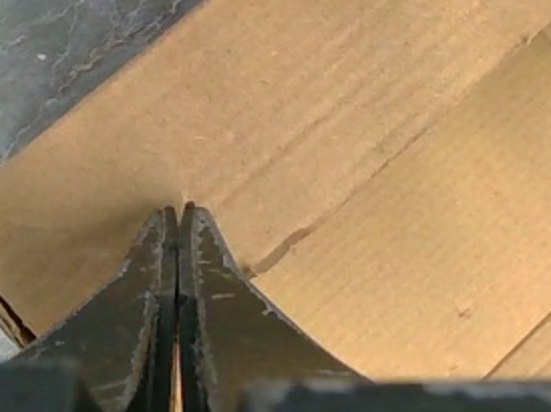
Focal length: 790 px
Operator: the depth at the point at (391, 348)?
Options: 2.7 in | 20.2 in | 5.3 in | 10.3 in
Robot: 10.3 in
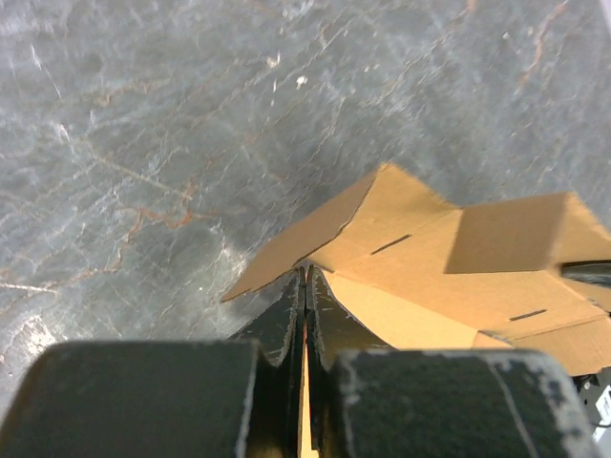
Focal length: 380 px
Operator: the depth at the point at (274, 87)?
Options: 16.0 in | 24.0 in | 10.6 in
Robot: 10.6 in
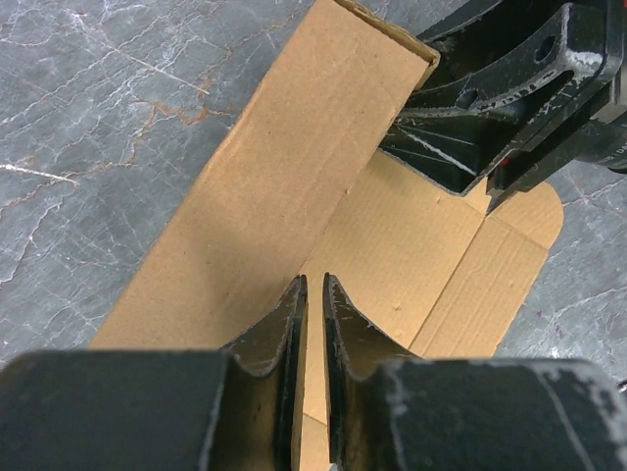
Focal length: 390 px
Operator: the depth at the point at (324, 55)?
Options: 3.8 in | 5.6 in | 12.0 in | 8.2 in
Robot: 5.6 in
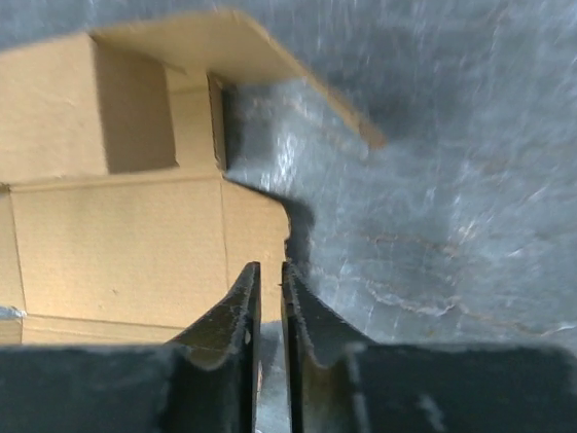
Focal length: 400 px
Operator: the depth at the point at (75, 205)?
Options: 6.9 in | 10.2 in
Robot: 10.2 in
